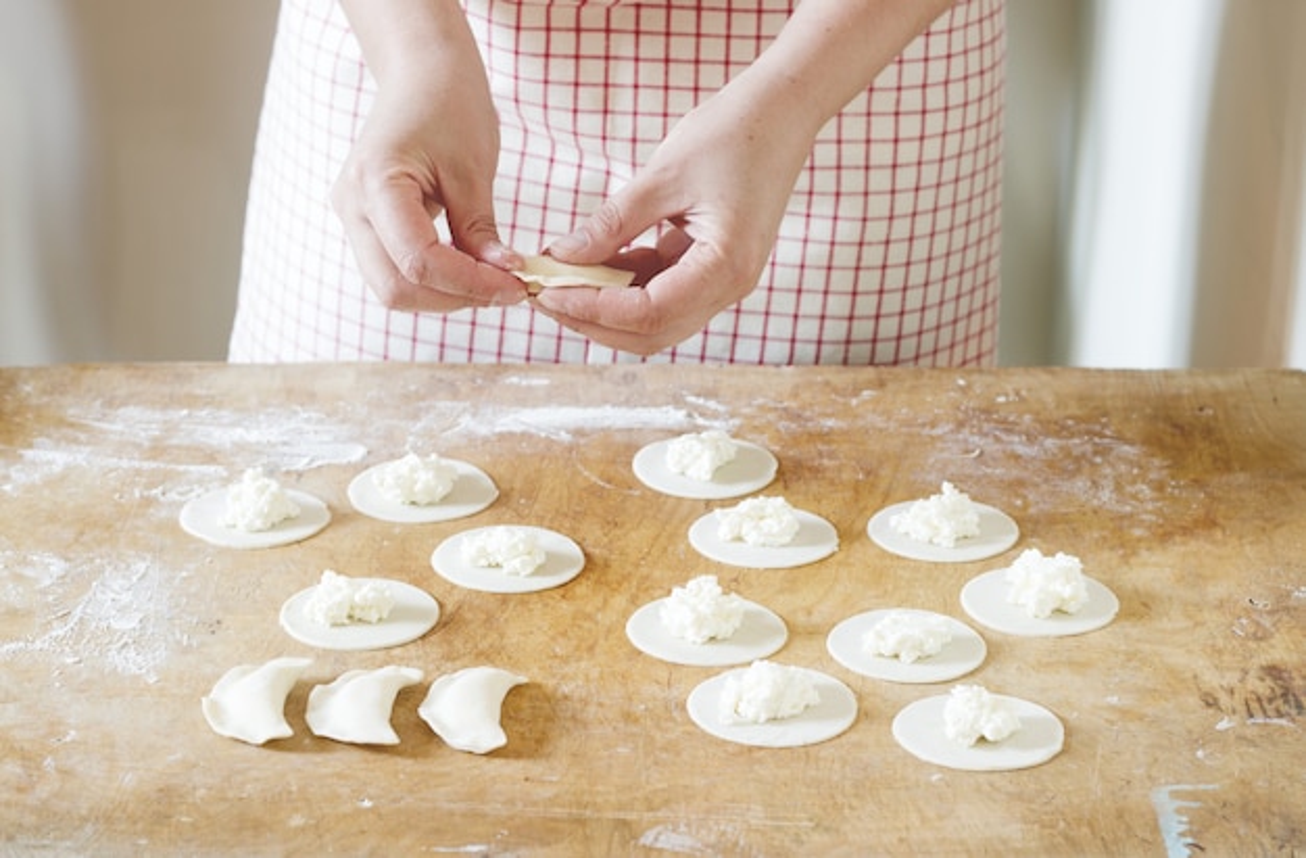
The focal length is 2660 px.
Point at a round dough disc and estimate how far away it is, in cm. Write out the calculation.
Pixel: (983, 752)
Edge pixels: (893, 733), (1062, 742)
Size in the image = sqrt((1062 - 893)^2 + (742 - 733)^2) = 169 px
Physical size ≈ 8.7 cm
Distance from the camera = focal length * physical size / size in the image = 2660 * 8.7 / 169 = 136.9 cm
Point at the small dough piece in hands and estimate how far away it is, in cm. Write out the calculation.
Pixel: (570, 274)
Edge pixels: (514, 272), (633, 278)
Size in the image = sqrt((633 - 514)^2 + (278 - 272)^2) = 119 px
Physical size ≈ 7.1 cm
Distance from the camera = focal length * physical size / size in the image = 2660 * 7.1 / 119 = 158.7 cm
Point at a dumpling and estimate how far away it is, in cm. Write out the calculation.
Pixel: (359, 704)
Edge pixels: (309, 727), (422, 677)
Size in the image = sqrt((422 - 309)^2 + (727 - 677)^2) = 124 px
Physical size ≈ 6.4 cm
Distance from the camera = focal length * physical size / size in the image = 2660 * 6.4 / 124 = 137.3 cm
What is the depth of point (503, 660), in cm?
144.1
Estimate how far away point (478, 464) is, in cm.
166.1
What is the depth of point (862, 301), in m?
1.852
